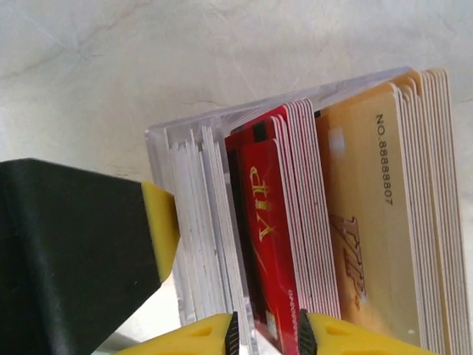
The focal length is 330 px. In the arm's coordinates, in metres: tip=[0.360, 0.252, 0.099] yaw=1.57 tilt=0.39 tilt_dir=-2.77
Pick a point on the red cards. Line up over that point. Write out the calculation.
Red cards: pixel (275, 238)
Where the gripper would land: (277, 299)
Error right in the image ≈ -0.001 m
Error up in the image ≈ 0.021 m
Image right, in the arm's axes = (cos(yaw), sin(yaw)) = (cos(1.57), sin(1.57)) = (0.001, 1.000)
Image up, in the arm's axes = (-sin(yaw), cos(yaw)) = (-1.000, 0.001)
Move = error right * image right + error up * image up = -0.001 * (0.001, 1.000) + 0.021 * (-1.000, 0.001) = (-0.021, -0.001) m
Goal = tip + move = (0.360, 0.252) + (-0.021, -0.001) = (0.339, 0.251) m
Distance to move = sqrt((-0.021)^2 + (-0.001)^2) = 0.021 m
Lined up before the move (within 0.02 m)? 0.021 >= 0.02, so no
